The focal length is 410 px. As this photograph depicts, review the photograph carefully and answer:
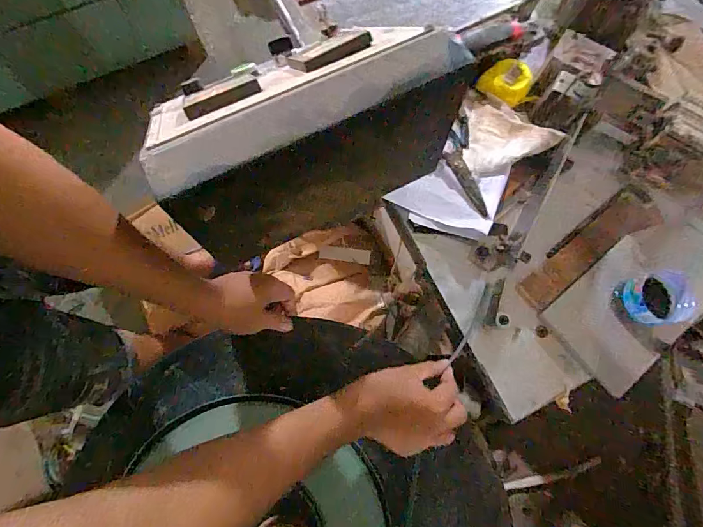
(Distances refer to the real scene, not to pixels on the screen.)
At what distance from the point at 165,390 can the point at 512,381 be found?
0.478 m

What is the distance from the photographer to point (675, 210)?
2.080ft

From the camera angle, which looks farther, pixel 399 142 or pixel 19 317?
pixel 19 317

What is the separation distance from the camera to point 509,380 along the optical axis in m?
0.564

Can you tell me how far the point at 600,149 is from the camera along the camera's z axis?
0.653 m

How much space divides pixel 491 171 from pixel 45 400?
0.682 m

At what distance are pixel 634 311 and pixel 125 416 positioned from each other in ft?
2.215

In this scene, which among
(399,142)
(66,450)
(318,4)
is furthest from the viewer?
(318,4)

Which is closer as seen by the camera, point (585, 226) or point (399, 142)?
point (399, 142)

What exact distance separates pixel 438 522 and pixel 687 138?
2.135 ft

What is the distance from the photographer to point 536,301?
58.7 centimetres

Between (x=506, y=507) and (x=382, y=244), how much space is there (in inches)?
29.88

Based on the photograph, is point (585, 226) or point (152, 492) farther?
point (585, 226)

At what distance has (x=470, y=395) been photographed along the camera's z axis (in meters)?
0.576

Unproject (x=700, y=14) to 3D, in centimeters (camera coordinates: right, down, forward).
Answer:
(60.8, -43.3, 70.8)

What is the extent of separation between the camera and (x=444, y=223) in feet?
1.993

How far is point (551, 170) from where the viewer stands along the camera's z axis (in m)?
0.594

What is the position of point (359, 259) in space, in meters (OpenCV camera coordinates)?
(0.025, -0.011, 1.204)

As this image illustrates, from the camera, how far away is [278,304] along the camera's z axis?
0.564m

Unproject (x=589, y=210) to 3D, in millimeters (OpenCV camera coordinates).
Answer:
(361, -80, 618)

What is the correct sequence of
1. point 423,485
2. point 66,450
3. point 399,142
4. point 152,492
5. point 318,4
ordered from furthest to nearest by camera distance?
1. point 318,4
2. point 423,485
3. point 66,450
4. point 399,142
5. point 152,492

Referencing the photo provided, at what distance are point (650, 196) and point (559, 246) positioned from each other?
0.183 metres

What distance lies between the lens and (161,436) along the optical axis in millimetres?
534
